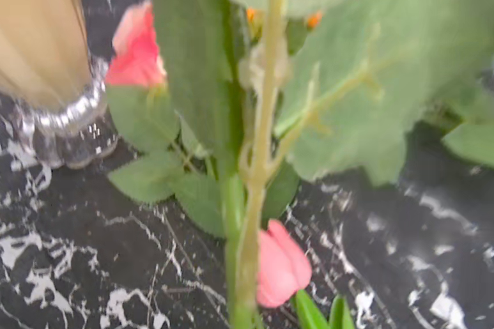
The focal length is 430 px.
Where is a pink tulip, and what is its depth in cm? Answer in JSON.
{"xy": [283, 278], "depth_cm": 23.7}
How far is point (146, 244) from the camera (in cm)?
28.3
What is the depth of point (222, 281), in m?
0.27
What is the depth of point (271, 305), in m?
0.24
